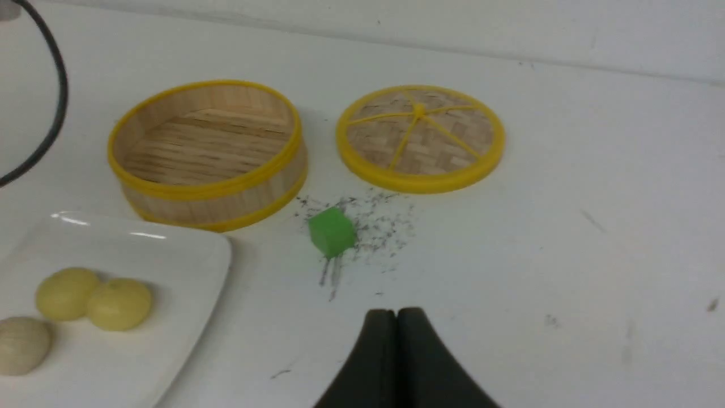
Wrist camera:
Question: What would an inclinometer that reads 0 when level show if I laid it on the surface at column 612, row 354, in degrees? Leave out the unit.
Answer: 0

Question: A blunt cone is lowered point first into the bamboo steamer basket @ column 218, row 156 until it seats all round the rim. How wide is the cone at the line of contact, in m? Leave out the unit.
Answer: 0.207

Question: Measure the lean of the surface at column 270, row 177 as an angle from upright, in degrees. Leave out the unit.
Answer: 3

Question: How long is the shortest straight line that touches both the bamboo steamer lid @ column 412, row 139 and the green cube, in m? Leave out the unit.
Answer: 0.086

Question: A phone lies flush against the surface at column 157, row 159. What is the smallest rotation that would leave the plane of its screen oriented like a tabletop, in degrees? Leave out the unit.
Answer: 4

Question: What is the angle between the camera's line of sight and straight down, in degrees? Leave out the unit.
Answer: 47

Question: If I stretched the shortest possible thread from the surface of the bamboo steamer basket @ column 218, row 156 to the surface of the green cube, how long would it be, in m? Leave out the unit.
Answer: 0.066

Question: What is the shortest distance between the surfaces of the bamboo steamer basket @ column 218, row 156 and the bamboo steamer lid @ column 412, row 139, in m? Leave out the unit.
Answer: 0.047

